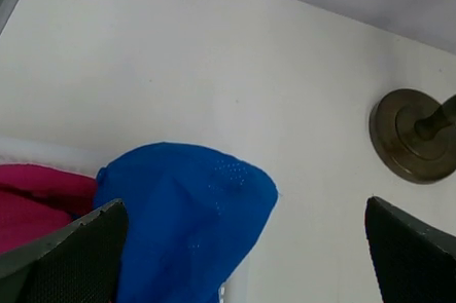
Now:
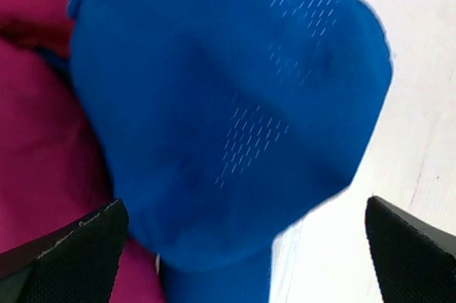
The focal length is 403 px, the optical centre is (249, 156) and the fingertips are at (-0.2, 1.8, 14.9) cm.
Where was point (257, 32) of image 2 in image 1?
[202, 173]
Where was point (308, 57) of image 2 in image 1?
[229, 187]
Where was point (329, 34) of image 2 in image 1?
[240, 178]
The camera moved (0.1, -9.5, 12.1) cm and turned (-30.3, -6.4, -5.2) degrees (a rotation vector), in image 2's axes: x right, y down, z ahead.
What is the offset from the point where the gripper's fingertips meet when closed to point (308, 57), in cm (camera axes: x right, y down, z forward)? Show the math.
Match in image 1: (229, 187)
Lens distortion: small
Corrected for the turn = (229, 187) rotated by (30.3, 6.4, 5.2) degrees = (283, -40)
Parallax in y = -40 - 57 = -97 px
Pixels from centre = -40 - 156 = -196 px
Depth = (focal length * move down - pixels from centre * move ahead) / parallax = (403 * (-9.5) - (-196) * 12.1) / (-97) = (-3828.5 - (-2371.6)) / (-97) = -1456.9 / (-97) = 15.0 cm
Right of the camera = (x - centre x) * depth / focal length = (308 - 249) * 15.0 / 403 = 2.2 cm
Down from the camera = (y - centre y) * depth / focal length = (57 - 156) * 15.0 / 403 = -3.7 cm
Offset = (right, down, depth) - fingertips = (2.2, -3.7, 15.0) - (-0.2, 1.8, 14.9) = (2.4, -5.5, 0.1) cm
Would the fingertips close on that exact spot? no
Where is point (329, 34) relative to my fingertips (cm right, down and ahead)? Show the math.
Match in image 1: (240, 178)
Lens distortion: small
Corrected for the turn = (240, 178) rotated by (30.3, 6.4, 5.2) degrees = (296, -50)
Parallax in y = -50 - 34 = -84 px
Pixels from centre = -50 - 156 = -206 px
Depth = (focal length * move down - pixels from centre * move ahead) / parallax = (403 * (-9.5) - (-206) * 12.1) / (-84) = (-3828.5 - (-2492.6)) / (-84) = -1335.9 / (-84) = 15.9 cm
Right of the camera = (x - centre x) * depth / focal length = (329 - 249) * 15.9 / 403 = 3.2 cm
Down from the camera = (y - centre y) * depth / focal length = (34 - 156) * 15.9 / 403 = -4.8 cm
Offset = (right, down, depth) - fingertips = (3.2, -4.8, 15.9) - (-0.2, 1.8, 14.9) = (3.4, -6.6, 1.0) cm
Would the fingertips close on that exact spot? no
